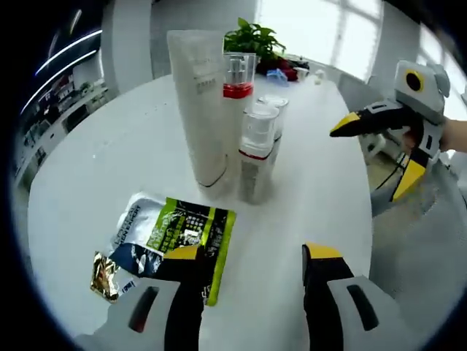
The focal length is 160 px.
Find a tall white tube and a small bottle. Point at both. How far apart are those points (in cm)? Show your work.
Tall white tube: at (201, 129), depth ≈ 11.9 cm
Small bottle: at (257, 142), depth ≈ 12.9 cm
Offset in the image plane ≈ 4.7 cm
Depth offset = 12.9 − 11.9 = 1.0 cm
Distance = √(offset in the image plane² + depth offset²) = √(4.7² + 1.0²) = 4.8 cm
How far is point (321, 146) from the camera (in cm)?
31.0
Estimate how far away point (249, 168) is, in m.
0.149
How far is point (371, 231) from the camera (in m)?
0.180
